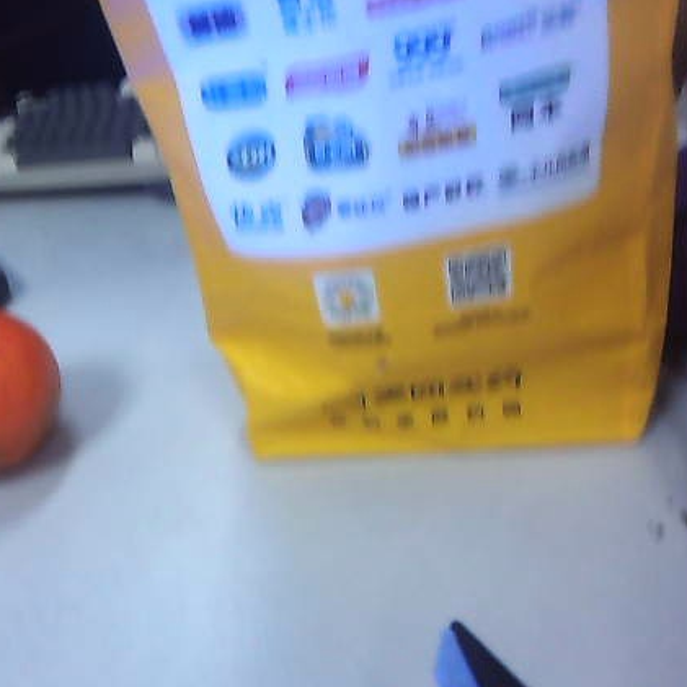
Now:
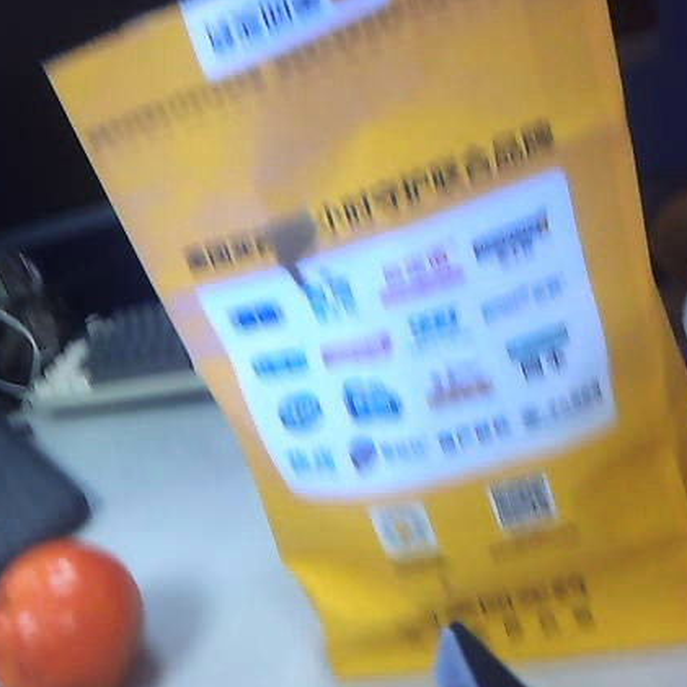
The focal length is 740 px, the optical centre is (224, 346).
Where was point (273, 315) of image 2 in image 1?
[232, 21]
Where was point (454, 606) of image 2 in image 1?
[385, 389]
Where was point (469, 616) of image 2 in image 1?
[397, 401]
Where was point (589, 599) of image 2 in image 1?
[522, 392]
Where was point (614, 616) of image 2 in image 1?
[543, 410]
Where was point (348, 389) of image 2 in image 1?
[310, 127]
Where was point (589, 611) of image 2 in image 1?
[519, 404]
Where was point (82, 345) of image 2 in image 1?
[9, 122]
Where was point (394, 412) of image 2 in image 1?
[358, 159]
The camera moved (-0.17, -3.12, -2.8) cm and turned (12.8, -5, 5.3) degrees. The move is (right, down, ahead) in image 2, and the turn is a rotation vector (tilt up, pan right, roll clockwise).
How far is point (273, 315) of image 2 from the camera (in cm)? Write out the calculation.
In image 1: (232, 21)
Lens distortion: small
With the camera's turn undone = (232, 21) rotated by (-12.8, 5, -5.3) degrees = (273, 200)
Shift in y = 200 − 315 = -115 px
Pixels from centre = 200 − 346 = -146 px
Depth = (focal length × move down − pixels from centre × move ahead) ÷ shift = (740 × (-3.12) − (-146) × (-2.8)) ÷ (-115) = (-2308.8 − 408.8) ÷ (-115) = -2717.6 ÷ (-115) = 23.6 cm
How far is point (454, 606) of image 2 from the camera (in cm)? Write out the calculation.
In image 1: (385, 389)
Lens distortion: small
With the camera's turn undone = (385, 389) rotated by (-12.8, 5, -5.3) degrees = (473, 543)
Shift in y = 543 − 606 = -63 px
Pixels from centre = 543 − 346 = 197 px
Depth = (focal length × move down − pixels from centre × move ahead) ÷ shift = (740 × (-3.12) − 197 × (-2.8)) ÷ (-63) = (-2308.8 − (-551.6)) ÷ (-63) = -1757.2 ÷ (-63) = 27.9 cm
